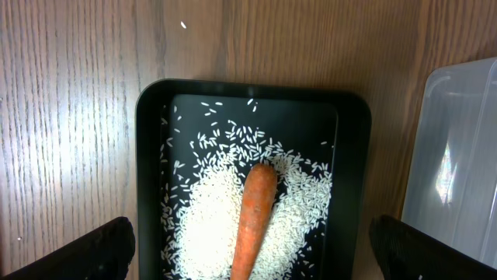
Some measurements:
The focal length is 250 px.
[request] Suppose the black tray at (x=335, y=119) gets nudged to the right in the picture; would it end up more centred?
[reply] no
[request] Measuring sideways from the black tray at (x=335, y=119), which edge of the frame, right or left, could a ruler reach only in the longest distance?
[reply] left
